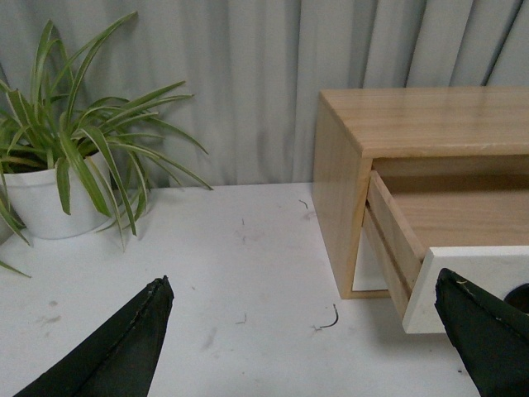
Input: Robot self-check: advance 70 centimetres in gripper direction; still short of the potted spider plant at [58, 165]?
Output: no
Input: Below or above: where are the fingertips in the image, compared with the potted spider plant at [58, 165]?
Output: below
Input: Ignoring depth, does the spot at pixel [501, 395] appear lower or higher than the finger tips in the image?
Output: lower
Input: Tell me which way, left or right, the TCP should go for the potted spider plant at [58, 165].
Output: left
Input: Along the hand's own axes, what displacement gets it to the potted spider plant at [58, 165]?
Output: left 27.7 centimetres, then down 10.2 centimetres, then forward 31.7 centimetres
